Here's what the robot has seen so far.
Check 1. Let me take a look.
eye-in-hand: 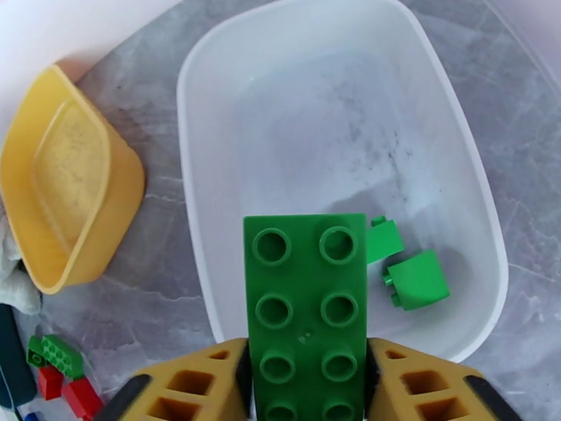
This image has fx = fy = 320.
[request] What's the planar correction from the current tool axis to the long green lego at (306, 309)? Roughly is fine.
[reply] left: 2mm, up: 24mm
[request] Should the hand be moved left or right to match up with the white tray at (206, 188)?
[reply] left
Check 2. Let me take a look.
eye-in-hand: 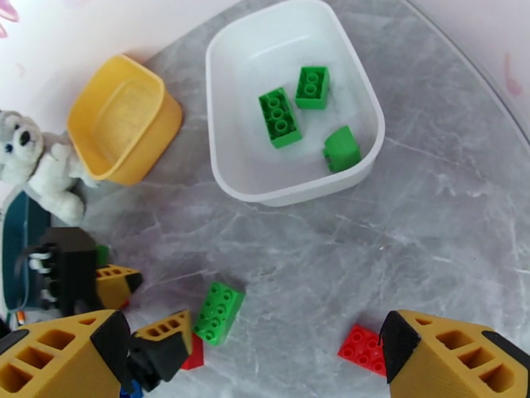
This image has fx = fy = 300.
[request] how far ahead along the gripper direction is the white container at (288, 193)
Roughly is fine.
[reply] 156mm
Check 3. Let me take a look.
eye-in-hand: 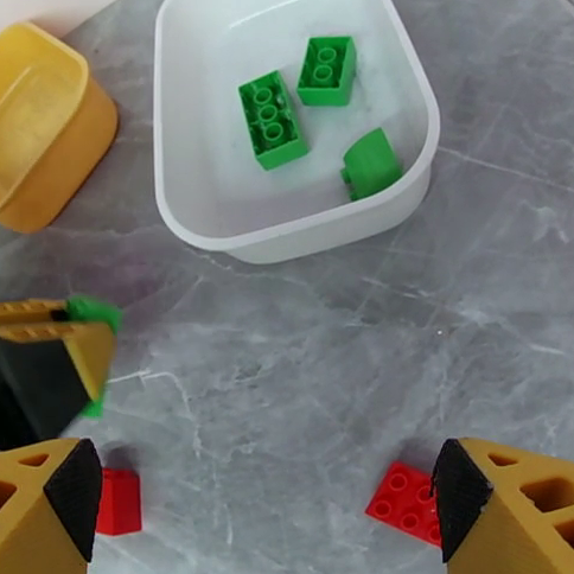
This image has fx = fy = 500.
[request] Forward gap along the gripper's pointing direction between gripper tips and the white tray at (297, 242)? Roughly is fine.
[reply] 173mm
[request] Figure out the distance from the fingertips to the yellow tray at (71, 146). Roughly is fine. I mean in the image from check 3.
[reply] 334mm
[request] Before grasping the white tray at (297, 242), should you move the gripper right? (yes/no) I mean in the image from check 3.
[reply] yes
